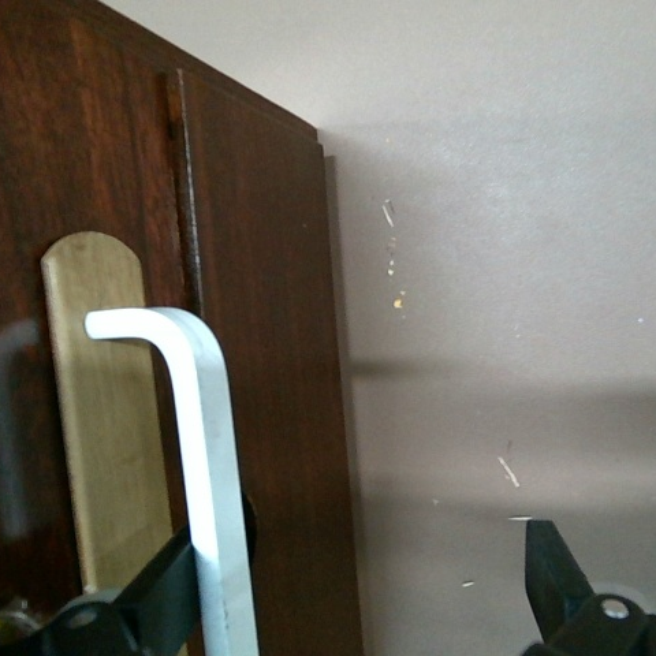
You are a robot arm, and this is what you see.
### From the wrist camera view, is the white handle on the gripper's left side? True or false?
True

### What depth would a depth sensor at the camera report for the white handle? Roughly is fine. Say it as you would aloud.
Thirteen centimetres

### wrist camera vertical offset from the gripper axis to the white handle
Roughly is fine. Say it as you would aloud.
Up six centimetres

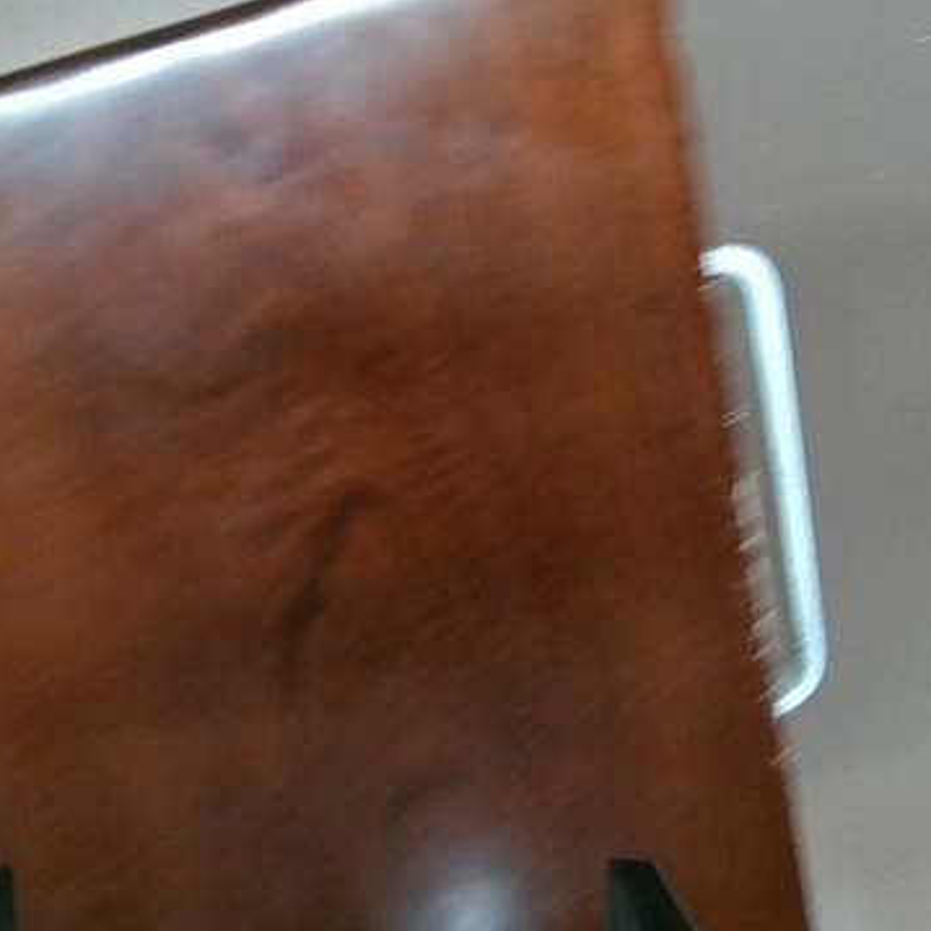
### From the wrist camera view, is the handle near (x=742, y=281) on the gripper's left side? True or false?
False

### What depth would a depth sensor at the camera report for the handle? Roughly is fine. Say it as you would aloud.
Forty-six centimetres

### wrist camera vertical offset from the gripper axis to the handle
Roughly is fine. Say it as you would aloud.
Up fourteen centimetres

